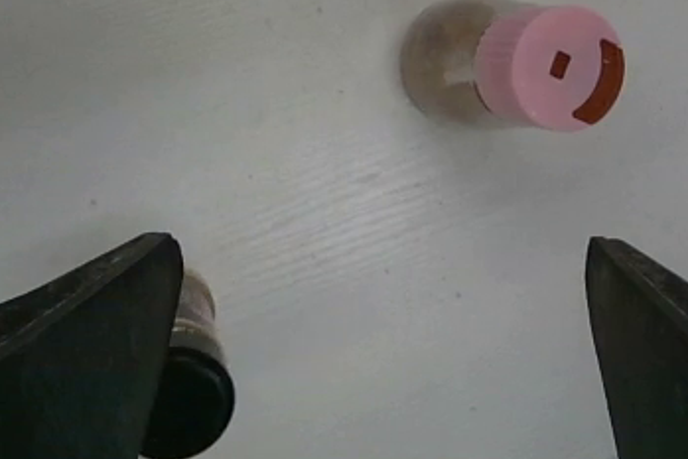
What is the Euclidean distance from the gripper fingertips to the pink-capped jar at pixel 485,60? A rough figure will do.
16 cm.
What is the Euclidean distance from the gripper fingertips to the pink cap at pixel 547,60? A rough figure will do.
15 cm.
